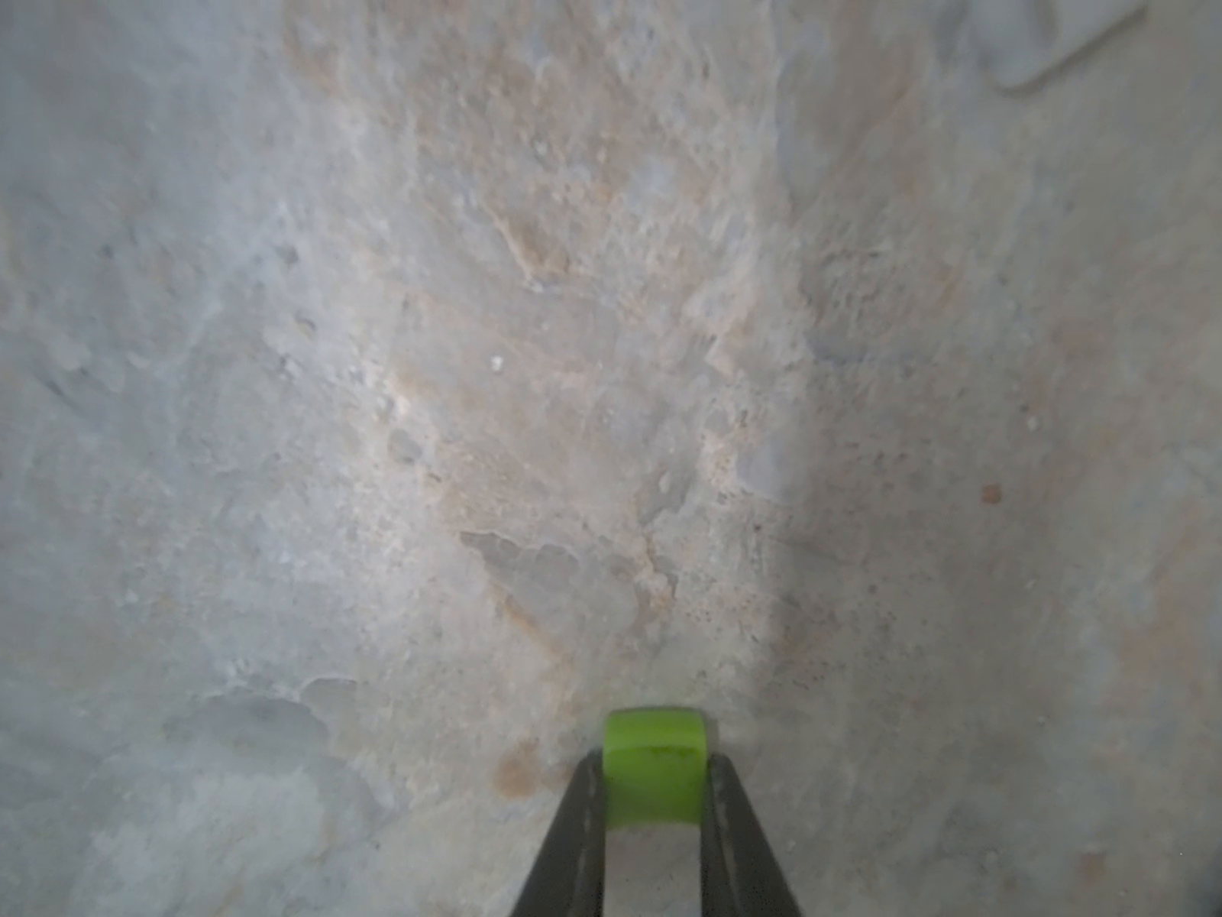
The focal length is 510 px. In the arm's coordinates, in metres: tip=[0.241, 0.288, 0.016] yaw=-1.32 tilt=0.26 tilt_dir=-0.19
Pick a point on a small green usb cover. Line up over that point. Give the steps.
Small green usb cover: pixel (655, 738)
Going straight down, the gripper lands at: (653, 780)
Offset right in the image: about 0.000 m
Offset up in the image: about 0.011 m
Image right, in the arm's axes = (cos(yaw), sin(yaw)) = (cos(-1.32), sin(-1.32)) = (0.248, -0.969)
Image up, in the arm's axes = (-sin(yaw), cos(yaw)) = (0.969, 0.248)
Move = offset right * image right + offset up * image up = 0.000 * (0.248, -0.969) + 0.011 * (0.969, 0.248) = (0.011, 0.003) m
New position = tip + move = (0.241, 0.288) + (0.011, 0.003) = (0.252, 0.291) m
Length of the move = sqrt(0.011^2 + 0.003^2) = 0.011 m
Lined up already (within 0.02 m)? 0.011 < 0.02, so yes
